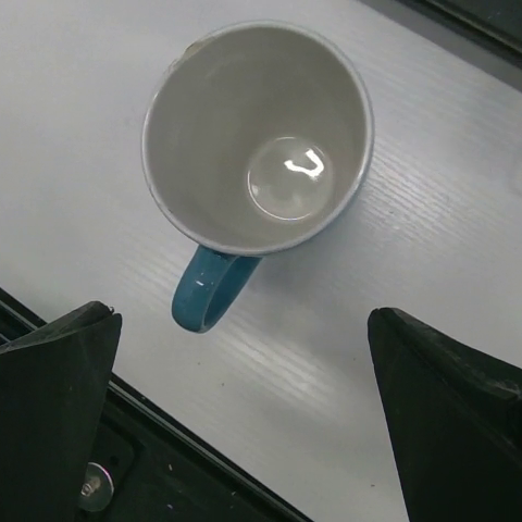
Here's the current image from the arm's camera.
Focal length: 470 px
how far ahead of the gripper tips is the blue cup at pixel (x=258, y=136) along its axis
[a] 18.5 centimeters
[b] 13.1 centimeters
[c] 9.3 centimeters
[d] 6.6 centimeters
[b]
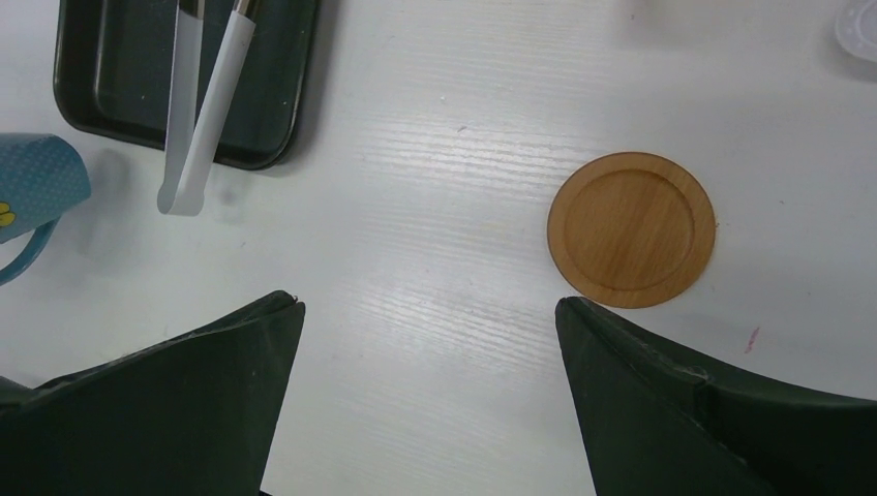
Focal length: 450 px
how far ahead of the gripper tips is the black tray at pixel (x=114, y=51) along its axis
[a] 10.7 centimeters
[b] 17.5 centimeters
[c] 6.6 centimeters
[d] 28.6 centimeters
[d]
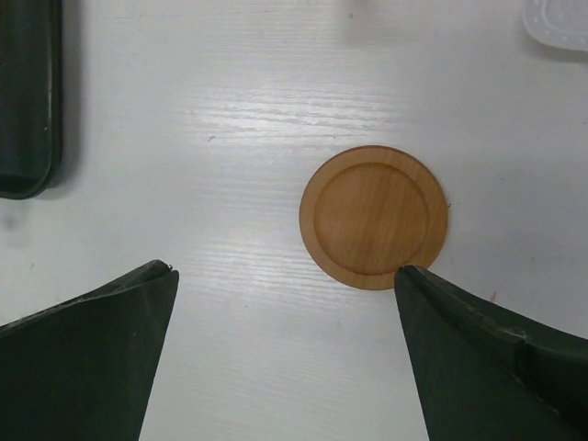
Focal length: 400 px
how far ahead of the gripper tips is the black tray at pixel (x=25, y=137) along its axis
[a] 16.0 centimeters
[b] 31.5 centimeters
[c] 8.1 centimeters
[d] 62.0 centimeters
[a]
